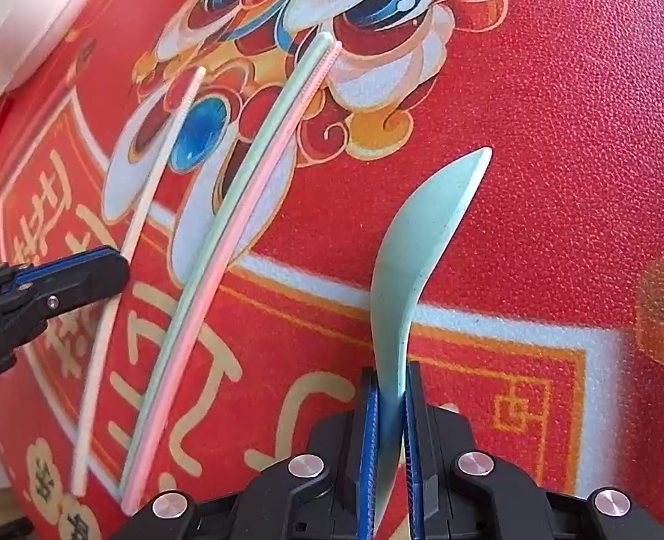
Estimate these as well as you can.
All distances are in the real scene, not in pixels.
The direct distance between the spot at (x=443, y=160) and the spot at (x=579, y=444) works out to 10 cm.
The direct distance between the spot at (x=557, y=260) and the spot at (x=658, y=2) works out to 12 cm.
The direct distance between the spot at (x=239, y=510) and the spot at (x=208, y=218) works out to 13 cm.
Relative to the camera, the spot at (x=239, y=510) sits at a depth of 7 cm.
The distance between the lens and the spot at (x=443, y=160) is 14 cm.
